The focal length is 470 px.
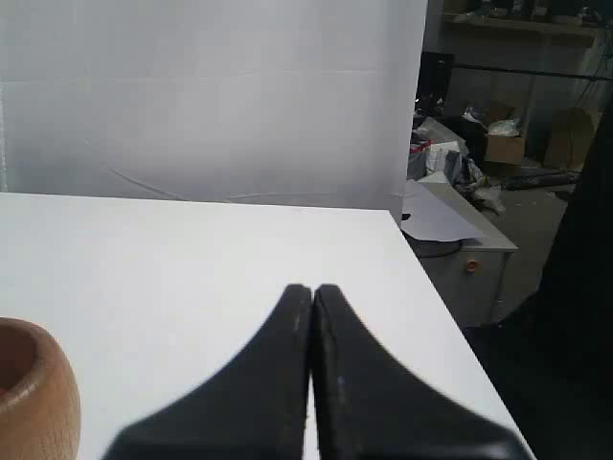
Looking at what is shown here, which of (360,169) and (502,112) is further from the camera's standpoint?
(502,112)

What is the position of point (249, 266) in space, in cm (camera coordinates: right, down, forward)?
(-6.6, 6.6, 55.8)

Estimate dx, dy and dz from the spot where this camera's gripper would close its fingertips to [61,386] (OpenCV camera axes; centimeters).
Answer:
(-11.2, 4.6, 9.5)

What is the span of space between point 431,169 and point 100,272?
229.5cm

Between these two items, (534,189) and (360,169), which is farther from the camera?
(534,189)

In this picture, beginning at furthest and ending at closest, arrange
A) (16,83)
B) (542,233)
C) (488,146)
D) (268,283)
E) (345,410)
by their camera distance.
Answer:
1. (488,146)
2. (542,233)
3. (16,83)
4. (268,283)
5. (345,410)

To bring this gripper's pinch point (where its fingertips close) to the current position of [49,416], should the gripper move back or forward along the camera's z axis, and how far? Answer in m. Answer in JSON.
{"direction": "forward", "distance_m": 0.088}

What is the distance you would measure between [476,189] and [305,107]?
2076mm

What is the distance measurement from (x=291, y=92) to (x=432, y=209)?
0.49 meters

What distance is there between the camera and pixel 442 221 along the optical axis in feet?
3.42

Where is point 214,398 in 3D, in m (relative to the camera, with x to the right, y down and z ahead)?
(-0.013, 0.026, 0.066)

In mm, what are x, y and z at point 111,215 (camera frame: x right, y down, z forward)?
(-264, 5, 647)

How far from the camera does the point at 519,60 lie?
2.97 meters

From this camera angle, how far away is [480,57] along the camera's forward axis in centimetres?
295.0

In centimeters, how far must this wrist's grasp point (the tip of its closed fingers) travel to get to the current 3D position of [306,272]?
44.1

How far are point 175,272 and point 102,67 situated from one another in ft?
1.29

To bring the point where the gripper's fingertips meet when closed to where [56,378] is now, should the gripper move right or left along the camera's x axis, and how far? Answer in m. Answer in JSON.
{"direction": "left", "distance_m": 0.113}

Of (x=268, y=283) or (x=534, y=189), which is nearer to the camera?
(x=268, y=283)

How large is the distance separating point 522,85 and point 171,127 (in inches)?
111.50

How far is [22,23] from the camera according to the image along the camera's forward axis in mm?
706

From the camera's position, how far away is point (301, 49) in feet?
2.45

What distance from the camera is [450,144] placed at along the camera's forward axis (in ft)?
8.39

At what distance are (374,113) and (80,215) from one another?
0.47 meters

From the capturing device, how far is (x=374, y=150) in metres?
0.80

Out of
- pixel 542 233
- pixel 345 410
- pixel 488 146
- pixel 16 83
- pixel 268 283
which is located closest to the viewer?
pixel 345 410

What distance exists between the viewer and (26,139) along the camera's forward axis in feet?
2.49

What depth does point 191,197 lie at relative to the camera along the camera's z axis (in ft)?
2.72
